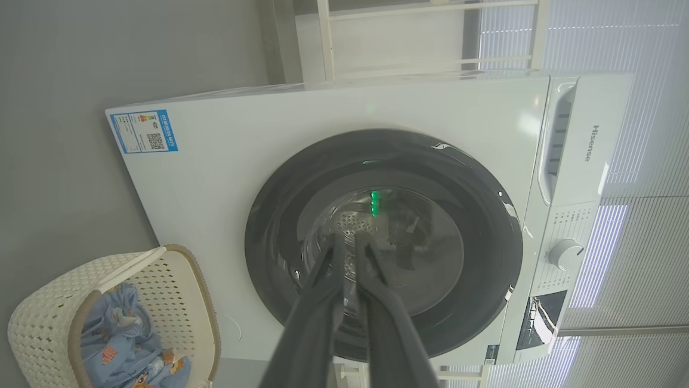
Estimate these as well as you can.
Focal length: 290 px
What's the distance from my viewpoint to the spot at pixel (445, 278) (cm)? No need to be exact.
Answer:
Maybe 53 centimetres.
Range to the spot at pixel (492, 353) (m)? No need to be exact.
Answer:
It's 0.60 metres away.
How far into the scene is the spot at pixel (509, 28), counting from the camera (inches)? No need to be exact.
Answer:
It's roughly 38 inches from the lens.
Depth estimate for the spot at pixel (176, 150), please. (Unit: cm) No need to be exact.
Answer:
I'd estimate 47 centimetres.
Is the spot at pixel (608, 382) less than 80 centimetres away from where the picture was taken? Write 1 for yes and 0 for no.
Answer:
0
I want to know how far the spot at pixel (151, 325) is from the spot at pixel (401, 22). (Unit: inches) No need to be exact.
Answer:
Approximately 43 inches.
